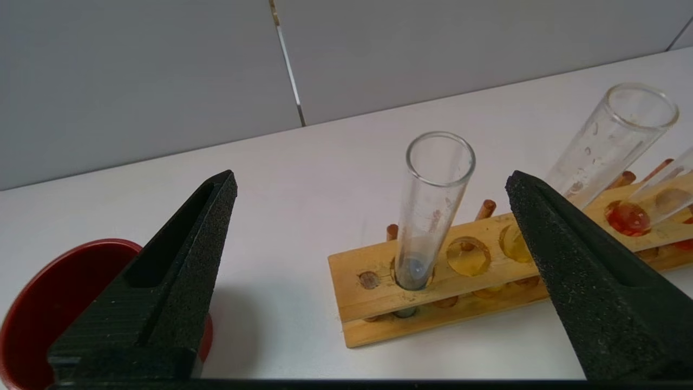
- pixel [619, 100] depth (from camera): 106 millimetres
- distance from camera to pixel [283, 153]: 354 millimetres
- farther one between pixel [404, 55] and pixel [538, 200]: Pixel [404, 55]
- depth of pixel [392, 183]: 322 millimetres
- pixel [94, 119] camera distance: 311 millimetres
